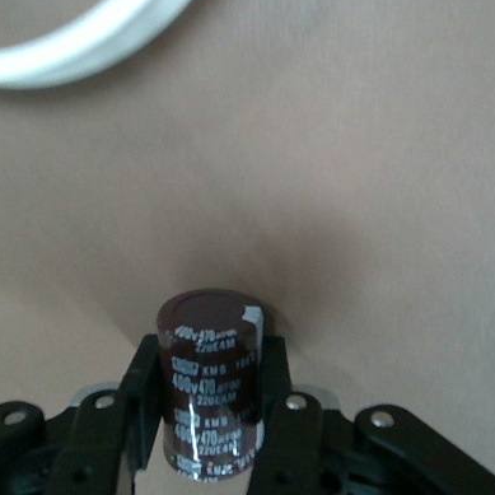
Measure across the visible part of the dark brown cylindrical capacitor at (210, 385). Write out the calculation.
True size ≈ 2.5 cm
Edge pixels: (166, 385), (257, 385)
Size in the image = 257 - 166 = 91 px
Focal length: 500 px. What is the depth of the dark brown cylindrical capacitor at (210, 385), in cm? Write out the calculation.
Distance from the camera = focal length × true size / size in the image = 500 × 2.5 / 91 = 13.7 cm
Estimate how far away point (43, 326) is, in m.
0.176
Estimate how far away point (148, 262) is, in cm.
16.4
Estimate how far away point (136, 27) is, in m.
0.139
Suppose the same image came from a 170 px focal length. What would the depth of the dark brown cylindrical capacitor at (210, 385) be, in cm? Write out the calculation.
Distance from the camera = focal length × true size / size in the image = 170 × 2.5 / 91 = 4.7 cm
